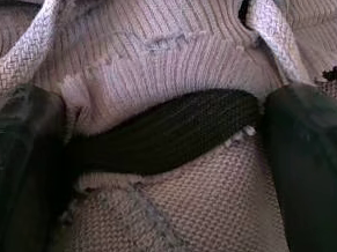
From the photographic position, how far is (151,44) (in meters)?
0.096

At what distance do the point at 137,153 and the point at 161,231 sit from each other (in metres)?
0.015

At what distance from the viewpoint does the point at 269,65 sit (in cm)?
10.4

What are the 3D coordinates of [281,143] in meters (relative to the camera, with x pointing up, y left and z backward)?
(-0.003, -0.021, -0.094)

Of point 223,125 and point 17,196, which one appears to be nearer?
point 17,196

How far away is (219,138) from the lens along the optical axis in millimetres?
96

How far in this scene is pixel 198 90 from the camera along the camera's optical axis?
94 mm

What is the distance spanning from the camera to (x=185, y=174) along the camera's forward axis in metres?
0.093

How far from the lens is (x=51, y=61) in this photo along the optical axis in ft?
0.336

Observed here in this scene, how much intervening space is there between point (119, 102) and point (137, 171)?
0.014 metres

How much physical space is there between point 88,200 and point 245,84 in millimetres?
39

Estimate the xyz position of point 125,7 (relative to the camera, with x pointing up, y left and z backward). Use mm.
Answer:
(27, 10, -104)

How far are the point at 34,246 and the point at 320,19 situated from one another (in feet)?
0.283

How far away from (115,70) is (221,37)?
2.3 cm

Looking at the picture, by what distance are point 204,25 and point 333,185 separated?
4.2 cm

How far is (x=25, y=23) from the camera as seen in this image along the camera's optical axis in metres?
0.105

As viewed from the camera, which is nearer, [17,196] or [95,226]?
[17,196]

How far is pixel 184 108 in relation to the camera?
9.5 cm

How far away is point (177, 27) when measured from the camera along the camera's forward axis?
3.72 inches

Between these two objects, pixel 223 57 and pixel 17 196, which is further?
pixel 223 57

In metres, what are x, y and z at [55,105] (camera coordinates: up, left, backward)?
(0.004, 0.022, -0.091)
